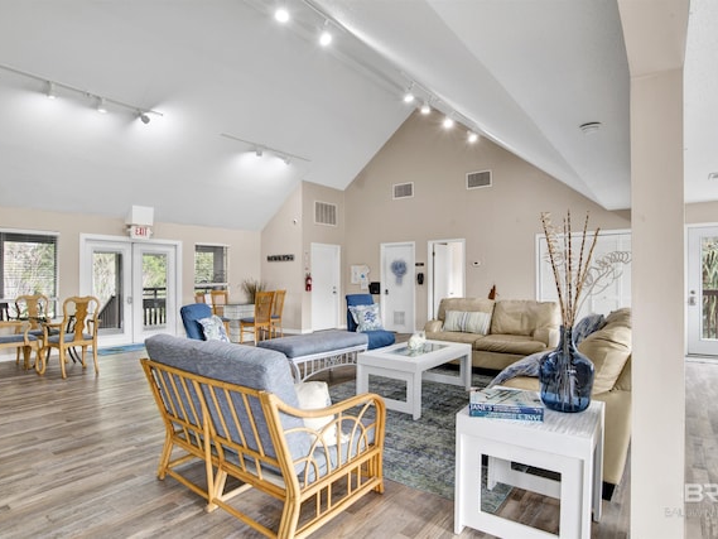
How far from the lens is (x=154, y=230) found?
24.8 ft

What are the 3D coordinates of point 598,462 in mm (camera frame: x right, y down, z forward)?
(1135, 914, 1935)

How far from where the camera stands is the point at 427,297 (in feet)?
26.5

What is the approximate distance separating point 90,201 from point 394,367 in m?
5.82

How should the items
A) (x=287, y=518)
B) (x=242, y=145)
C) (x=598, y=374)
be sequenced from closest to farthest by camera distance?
(x=287, y=518) → (x=598, y=374) → (x=242, y=145)

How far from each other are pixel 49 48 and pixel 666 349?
5.93m

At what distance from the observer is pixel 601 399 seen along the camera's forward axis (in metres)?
2.26

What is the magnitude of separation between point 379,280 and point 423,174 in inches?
92.9

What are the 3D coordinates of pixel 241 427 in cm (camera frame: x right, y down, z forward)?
(-53, 71, 187)

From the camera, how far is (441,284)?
8211 millimetres

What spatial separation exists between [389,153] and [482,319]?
15.5 feet

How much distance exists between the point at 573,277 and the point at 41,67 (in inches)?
293

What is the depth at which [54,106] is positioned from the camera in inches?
202

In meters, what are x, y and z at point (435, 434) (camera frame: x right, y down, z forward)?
(0.58, 1.24, 3.08)

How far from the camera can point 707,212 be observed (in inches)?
228

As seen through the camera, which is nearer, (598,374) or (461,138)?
(598,374)

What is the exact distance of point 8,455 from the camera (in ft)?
9.30

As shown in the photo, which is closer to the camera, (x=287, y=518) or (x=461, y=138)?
(x=287, y=518)

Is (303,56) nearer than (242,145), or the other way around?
(303,56)

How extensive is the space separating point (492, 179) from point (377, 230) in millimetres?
2587

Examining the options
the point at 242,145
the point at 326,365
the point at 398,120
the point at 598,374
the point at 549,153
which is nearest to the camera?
the point at 598,374

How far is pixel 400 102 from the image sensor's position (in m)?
8.05

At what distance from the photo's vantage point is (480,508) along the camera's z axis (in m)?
1.94
